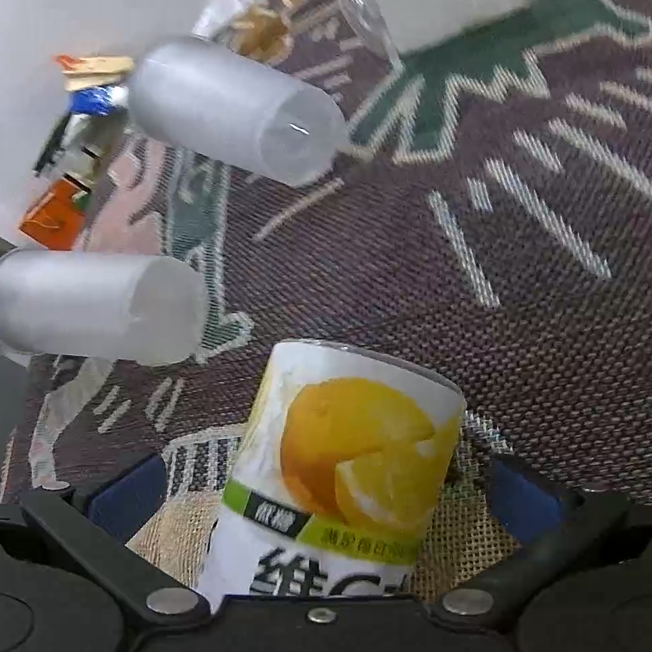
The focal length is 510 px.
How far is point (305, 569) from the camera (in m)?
0.107
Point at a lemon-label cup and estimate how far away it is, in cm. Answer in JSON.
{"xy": [339, 473], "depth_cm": 11.4}
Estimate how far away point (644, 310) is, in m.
0.135
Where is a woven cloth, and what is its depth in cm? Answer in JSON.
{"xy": [586, 211], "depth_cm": 16.0}
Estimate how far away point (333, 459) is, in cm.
11.5
